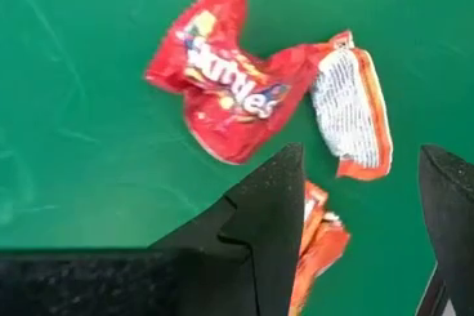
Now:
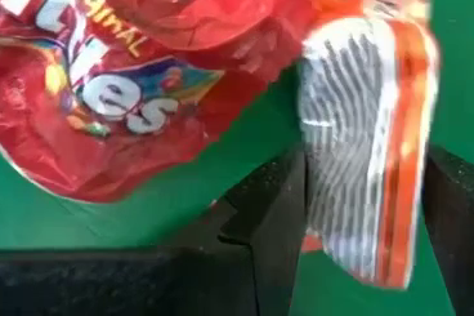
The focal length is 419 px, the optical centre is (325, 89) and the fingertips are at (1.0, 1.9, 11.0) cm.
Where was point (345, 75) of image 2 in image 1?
[339, 74]
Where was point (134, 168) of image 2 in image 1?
[258, 138]
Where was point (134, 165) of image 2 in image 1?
[258, 137]
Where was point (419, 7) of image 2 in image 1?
[351, 43]
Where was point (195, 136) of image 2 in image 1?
[278, 118]
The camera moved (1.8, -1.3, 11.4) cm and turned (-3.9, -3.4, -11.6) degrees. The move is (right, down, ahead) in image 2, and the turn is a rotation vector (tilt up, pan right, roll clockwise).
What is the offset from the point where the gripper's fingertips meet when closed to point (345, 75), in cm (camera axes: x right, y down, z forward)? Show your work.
In image 1: (339, 74)
Lens distortion: small
Without the rotation = (339, 74) rotated by (3.9, 3.4, 11.6) degrees = (370, 51)
Parallax in x = 370 − 345 = 25 px
Pixels from centre = 370 − 325 = 45 px
Depth = (focal length × move right − pixels from centre × move ahead) / parallax = (419 × 1.8 − 45 × 11.4) / 25 = (754.2 − 513) / 25 = 241.2 / 25 = 9.6 cm
Right of the camera = (x − centre x) × depth / focal length = (345 − 325) × 9.6 / 419 = 0.5 cm
Down from the camera = (y − centre y) × depth / focal length = (75 − 89) × 9.6 / 419 = -0.3 cm
From the fingertips = (right, down, depth) − fingertips = (0.5, -0.3, 9.6) − (1.0, 1.9, 11.0) = (-0.5, -2.2, -1.4) cm
Would the fingertips close on that exact spot? no
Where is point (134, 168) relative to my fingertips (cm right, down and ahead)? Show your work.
In image 1: (258, 138)
Lens distortion: small
Without the rotation = (258, 138) rotated by (3.9, 3.4, 11.6) degrees = (278, 97)
Parallax in x = 278 − 134 = 144 px
Pixels from centre = 278 − 325 = -47 px
Depth = (focal length × move right − pixels from centre × move ahead) / parallax = (419 × 1.8 − (-47) × 11.4) / 144 = (754.2 − (-535.8)) / 144 = 1290 / 144 = 9.0 cm
Right of the camera = (x − centre x) × depth / focal length = (134 − 325) × 9.0 / 419 = -4.1 cm
Down from the camera = (y − centre y) × depth / focal length = (168 − 89) × 9.0 / 419 = 1.7 cm
From the fingertips = (right, down, depth) − fingertips = (-4.1, 1.7, 9.0) − (1.0, 1.9, 11.0) = (-5.1, -0.2, -2.0) cm
Would the fingertips close on that exact spot? no
